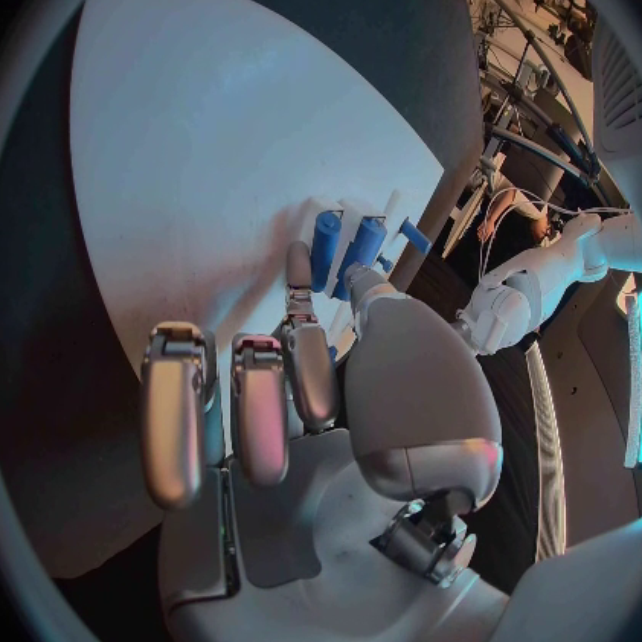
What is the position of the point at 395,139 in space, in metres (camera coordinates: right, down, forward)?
(0.059, -0.117, 0.133)

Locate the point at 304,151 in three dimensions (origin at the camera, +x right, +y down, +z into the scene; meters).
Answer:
(-0.010, -0.070, 0.093)

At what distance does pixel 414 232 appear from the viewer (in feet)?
0.74

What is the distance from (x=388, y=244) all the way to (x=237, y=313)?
0.623 ft

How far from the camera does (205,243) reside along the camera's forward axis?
8.5 centimetres

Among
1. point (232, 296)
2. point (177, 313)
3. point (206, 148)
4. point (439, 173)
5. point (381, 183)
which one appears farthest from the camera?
point (439, 173)

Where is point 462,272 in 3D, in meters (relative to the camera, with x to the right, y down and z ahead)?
(1.785, -0.487, 2.179)

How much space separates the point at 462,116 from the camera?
0.19 m

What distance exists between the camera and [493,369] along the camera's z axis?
4.716ft

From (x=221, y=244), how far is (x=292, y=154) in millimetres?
50

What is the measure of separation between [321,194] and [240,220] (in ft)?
0.18

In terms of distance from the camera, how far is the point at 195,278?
0.302 ft

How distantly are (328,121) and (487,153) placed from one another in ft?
4.52

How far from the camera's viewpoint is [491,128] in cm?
34.9

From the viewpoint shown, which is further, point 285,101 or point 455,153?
point 455,153

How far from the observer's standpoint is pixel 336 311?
26.7 centimetres

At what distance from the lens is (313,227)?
0.12 metres

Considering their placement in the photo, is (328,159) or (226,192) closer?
(226,192)

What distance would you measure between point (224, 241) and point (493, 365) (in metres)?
2.18

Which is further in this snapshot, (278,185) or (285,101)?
(278,185)

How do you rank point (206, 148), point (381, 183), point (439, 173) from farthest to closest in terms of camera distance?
point (439, 173) → point (381, 183) → point (206, 148)

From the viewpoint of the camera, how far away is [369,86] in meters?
0.09

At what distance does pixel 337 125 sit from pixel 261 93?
50mm
